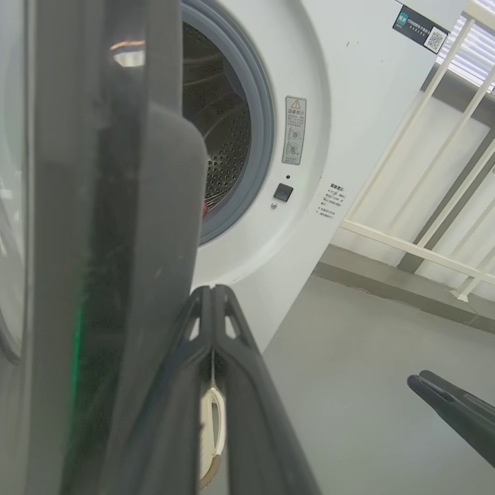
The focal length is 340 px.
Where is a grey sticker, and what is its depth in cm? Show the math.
Position in the image: (295, 104)
Opposite edges: (292, 163), (296, 98)
Size in pixels = sqrt((296 - 292)^2 + (163 - 98)^2) = 65 px
Physical size ≈ 7.9 cm
Distance from the camera = focal length * physical size / size in pixels = 340 * 7.9 / 65 = 41.3 cm
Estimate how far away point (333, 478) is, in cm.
61.5
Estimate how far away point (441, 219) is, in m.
1.32
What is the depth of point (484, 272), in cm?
139.0
